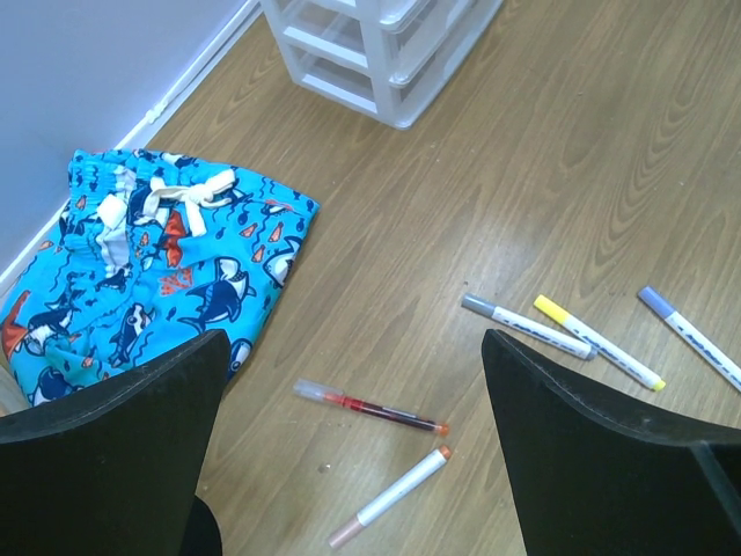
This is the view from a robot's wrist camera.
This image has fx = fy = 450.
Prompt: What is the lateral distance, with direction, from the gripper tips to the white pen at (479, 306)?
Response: 0.104 m to the right

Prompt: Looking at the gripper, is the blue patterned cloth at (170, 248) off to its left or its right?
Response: left

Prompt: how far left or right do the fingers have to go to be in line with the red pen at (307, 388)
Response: 0.054 m to the left

